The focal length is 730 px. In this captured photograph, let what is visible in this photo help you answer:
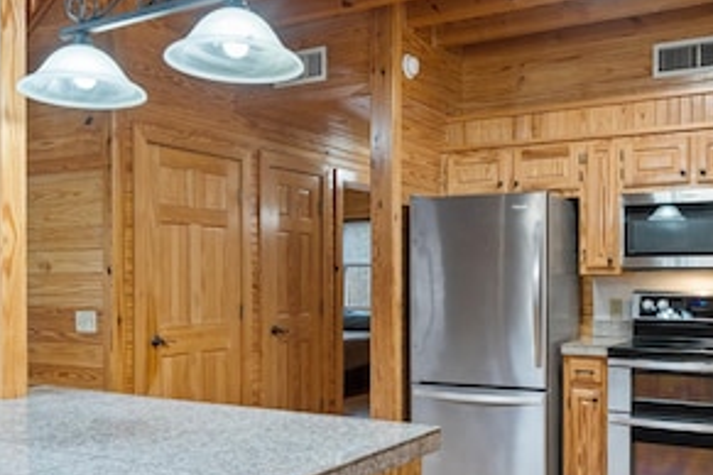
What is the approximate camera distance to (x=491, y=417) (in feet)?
12.9

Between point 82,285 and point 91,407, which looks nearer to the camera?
point 91,407

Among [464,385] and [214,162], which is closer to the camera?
[464,385]

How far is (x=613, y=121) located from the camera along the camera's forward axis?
4096 mm

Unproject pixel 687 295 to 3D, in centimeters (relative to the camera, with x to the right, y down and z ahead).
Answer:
(189, 33, 396)

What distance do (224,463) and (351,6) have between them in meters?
3.29

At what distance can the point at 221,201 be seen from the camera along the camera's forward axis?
482cm

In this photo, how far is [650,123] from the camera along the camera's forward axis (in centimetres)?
405

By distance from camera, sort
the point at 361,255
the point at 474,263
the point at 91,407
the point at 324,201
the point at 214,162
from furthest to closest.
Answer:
the point at 361,255, the point at 324,201, the point at 214,162, the point at 474,263, the point at 91,407

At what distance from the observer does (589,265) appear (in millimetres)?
4060

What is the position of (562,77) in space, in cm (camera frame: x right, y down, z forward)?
(134, -102, 463)

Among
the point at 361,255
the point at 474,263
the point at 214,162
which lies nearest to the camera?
the point at 474,263

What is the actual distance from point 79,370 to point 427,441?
2974mm

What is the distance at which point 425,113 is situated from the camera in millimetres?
4545

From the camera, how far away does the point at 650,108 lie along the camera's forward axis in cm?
409

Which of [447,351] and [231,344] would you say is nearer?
[447,351]

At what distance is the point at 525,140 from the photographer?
172 inches

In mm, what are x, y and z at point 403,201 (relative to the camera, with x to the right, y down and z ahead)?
(286, -197, 4216)

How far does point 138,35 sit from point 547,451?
322cm

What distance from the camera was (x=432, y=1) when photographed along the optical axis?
432 cm

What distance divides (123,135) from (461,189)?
6.39 ft

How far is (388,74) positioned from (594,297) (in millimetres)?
1798

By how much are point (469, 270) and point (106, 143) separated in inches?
80.9
